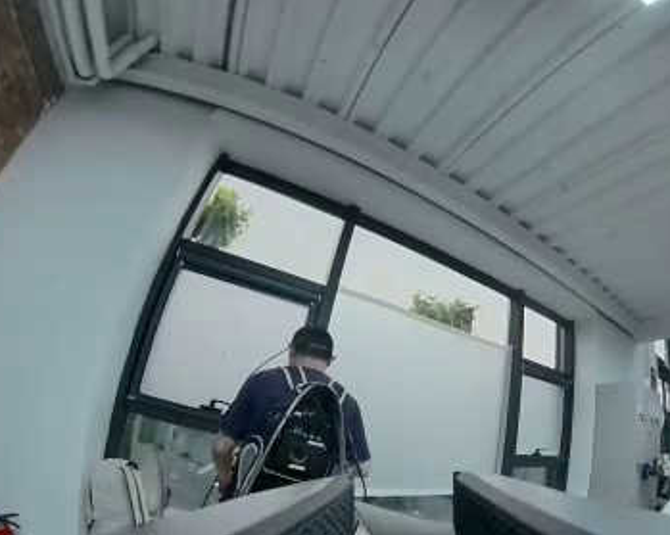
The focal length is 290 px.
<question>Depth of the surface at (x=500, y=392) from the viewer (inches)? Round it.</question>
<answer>75 in</answer>
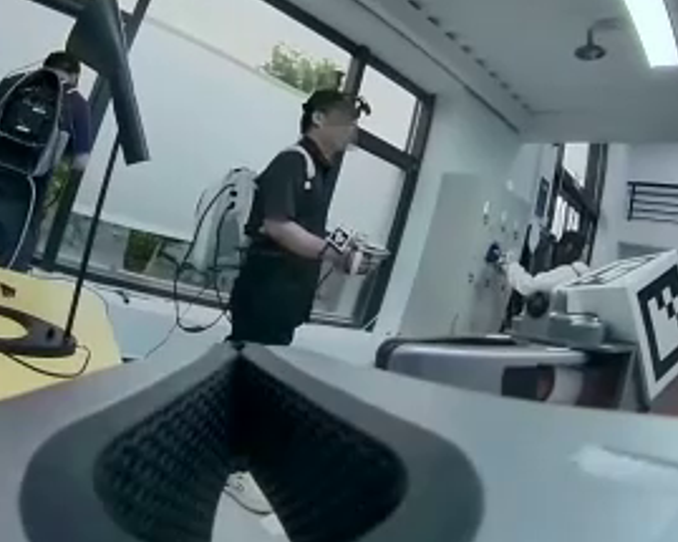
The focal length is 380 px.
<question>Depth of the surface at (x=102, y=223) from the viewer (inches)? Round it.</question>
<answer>76 in</answer>
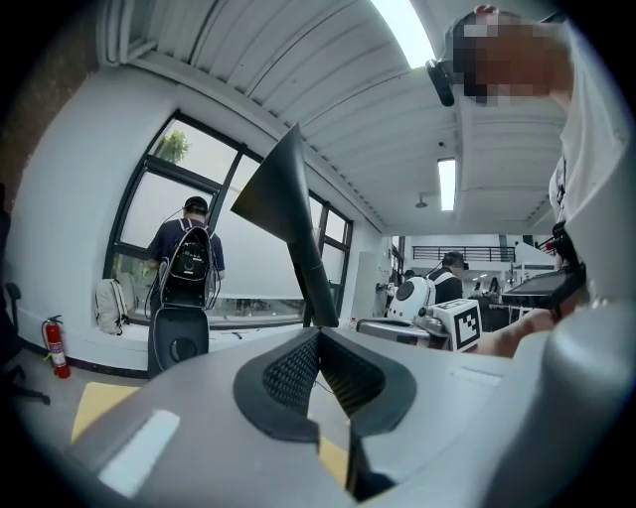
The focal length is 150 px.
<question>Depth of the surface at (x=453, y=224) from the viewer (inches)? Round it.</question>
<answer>110 in</answer>
